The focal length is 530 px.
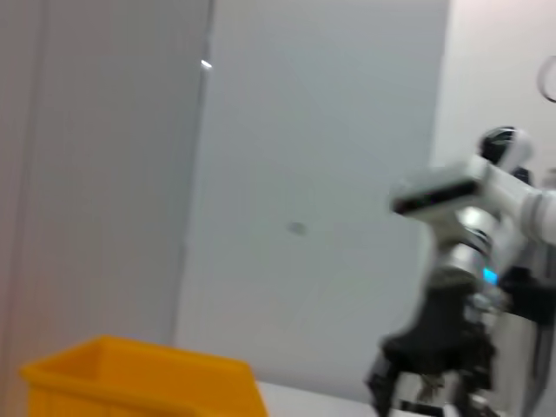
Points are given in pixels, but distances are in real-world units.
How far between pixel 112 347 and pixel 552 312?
1.83 metres

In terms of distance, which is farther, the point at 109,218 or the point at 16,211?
the point at 109,218

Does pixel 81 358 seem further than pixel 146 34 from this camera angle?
No

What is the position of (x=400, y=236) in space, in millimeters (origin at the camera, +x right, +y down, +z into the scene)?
(211, 43, 871)

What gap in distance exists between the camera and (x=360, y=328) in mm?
883

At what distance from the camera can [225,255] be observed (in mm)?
930

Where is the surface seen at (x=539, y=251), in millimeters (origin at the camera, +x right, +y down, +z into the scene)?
(1027, 157, 2058)

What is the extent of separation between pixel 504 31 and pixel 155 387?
2.46 metres

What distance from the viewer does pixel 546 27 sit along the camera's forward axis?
2.45 meters

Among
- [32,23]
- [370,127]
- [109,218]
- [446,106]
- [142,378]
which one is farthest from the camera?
[446,106]

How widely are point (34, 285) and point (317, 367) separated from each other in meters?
0.50

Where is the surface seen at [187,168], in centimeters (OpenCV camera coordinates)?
(-14.7, -7.3, 91.5)

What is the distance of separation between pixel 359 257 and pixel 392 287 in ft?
0.23

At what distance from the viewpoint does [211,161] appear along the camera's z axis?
93.5cm

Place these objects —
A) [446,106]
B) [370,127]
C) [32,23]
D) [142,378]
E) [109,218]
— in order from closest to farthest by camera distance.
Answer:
[32,23] → [142,378] → [109,218] → [370,127] → [446,106]

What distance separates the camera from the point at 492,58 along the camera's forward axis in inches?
97.52

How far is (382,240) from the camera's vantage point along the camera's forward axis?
34.49 inches

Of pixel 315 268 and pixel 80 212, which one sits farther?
pixel 315 268

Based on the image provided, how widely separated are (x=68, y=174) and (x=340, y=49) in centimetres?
50.1

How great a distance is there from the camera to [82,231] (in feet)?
2.13

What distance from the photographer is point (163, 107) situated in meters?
0.81

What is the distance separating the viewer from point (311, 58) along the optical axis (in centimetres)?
89.9

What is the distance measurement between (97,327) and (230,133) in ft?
1.30
